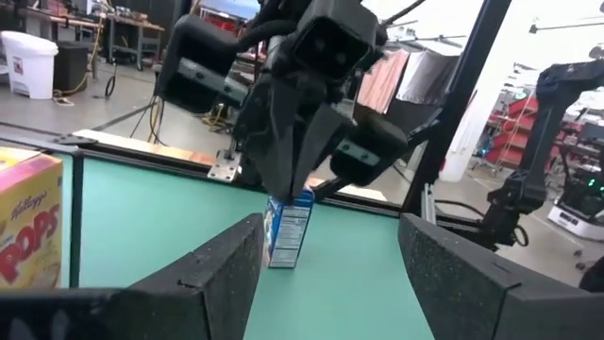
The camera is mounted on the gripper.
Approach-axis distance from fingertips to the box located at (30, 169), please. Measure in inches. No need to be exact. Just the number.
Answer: 3
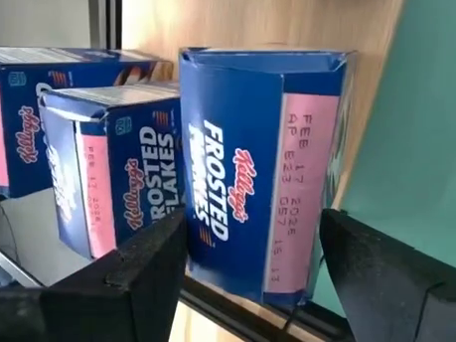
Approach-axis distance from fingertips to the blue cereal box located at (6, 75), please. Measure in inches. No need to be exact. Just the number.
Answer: 2
